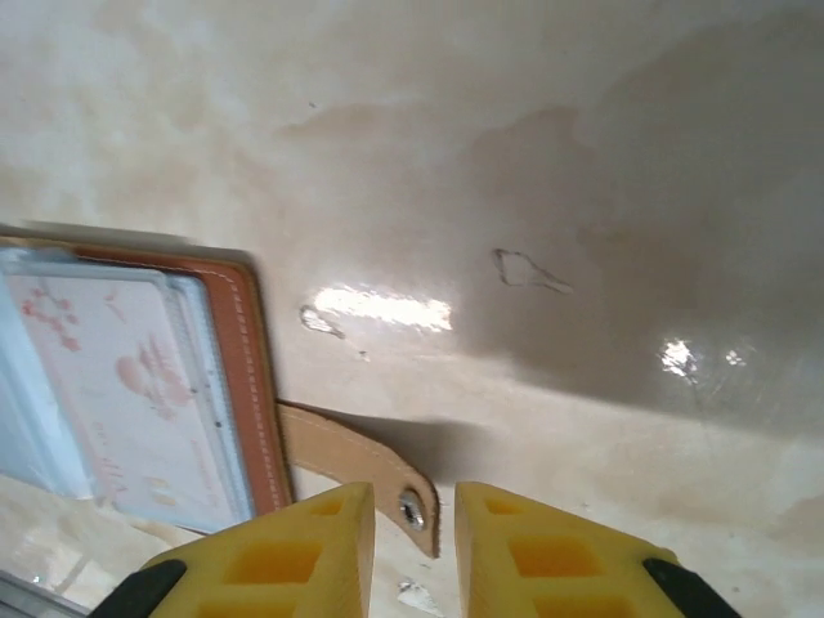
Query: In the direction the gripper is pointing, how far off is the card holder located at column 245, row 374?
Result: 0.046 m
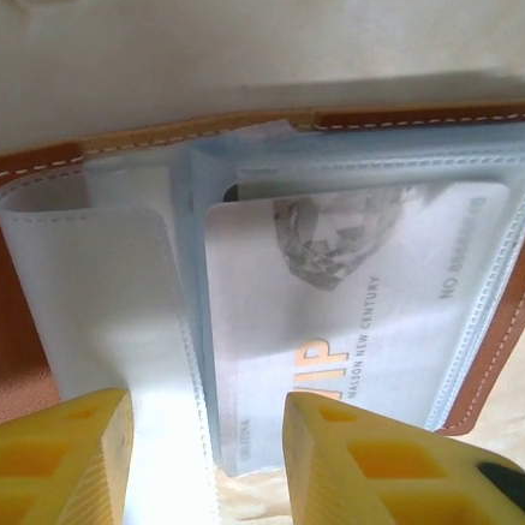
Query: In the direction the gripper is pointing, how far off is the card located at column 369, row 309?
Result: 0.013 m
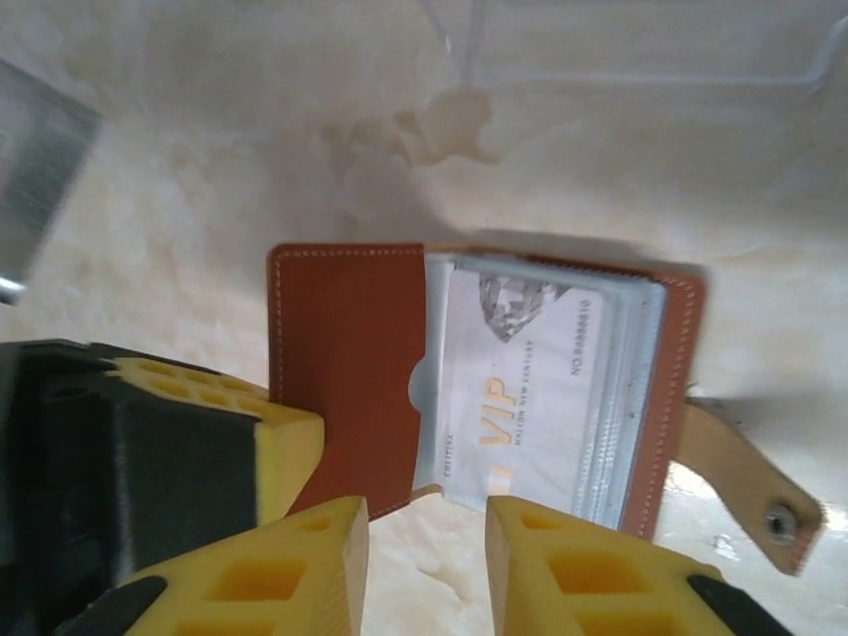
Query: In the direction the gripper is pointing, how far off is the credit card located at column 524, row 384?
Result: 0.087 m
